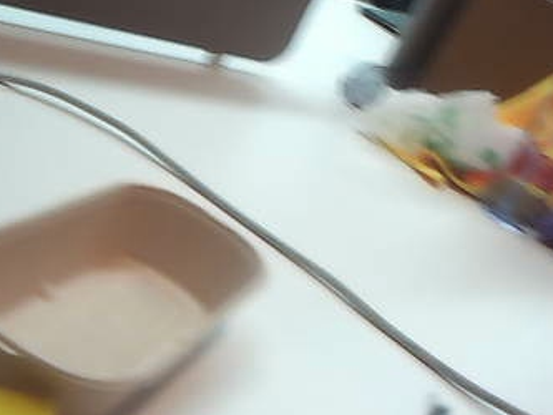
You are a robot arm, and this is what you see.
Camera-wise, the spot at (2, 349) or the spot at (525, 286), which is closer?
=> The spot at (2, 349) sits closer.
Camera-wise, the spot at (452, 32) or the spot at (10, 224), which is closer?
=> The spot at (10, 224) sits closer.
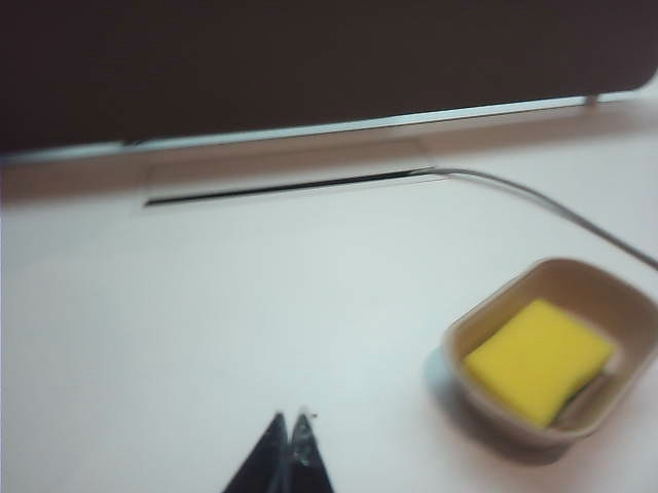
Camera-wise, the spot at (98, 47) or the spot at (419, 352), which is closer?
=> The spot at (419, 352) sits closer.
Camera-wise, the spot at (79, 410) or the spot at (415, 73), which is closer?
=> The spot at (79, 410) sits closer.
